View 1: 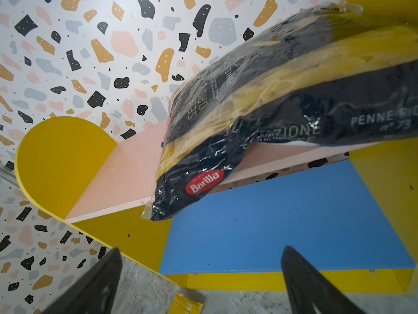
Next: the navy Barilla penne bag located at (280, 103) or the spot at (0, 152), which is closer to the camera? navy Barilla penne bag located at (280, 103)
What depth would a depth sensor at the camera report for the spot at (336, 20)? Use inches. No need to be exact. 6
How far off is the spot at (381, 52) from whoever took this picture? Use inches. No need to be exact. 4
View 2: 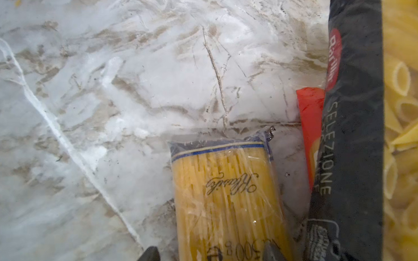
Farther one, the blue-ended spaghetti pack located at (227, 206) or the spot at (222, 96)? spot at (222, 96)
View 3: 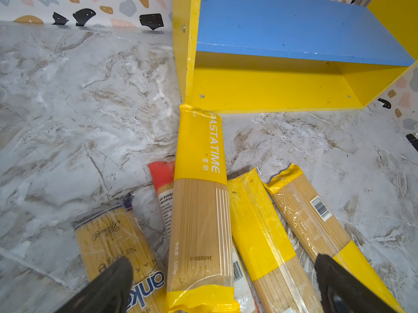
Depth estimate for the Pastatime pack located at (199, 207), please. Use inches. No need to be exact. 10
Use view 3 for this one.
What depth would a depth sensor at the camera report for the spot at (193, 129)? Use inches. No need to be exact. 13
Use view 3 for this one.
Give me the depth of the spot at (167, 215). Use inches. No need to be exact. 11
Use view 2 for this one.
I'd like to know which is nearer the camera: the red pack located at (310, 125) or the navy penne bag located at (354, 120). navy penne bag
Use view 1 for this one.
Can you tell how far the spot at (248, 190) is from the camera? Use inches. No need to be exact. 19
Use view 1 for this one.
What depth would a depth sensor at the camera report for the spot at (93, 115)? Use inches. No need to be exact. 20
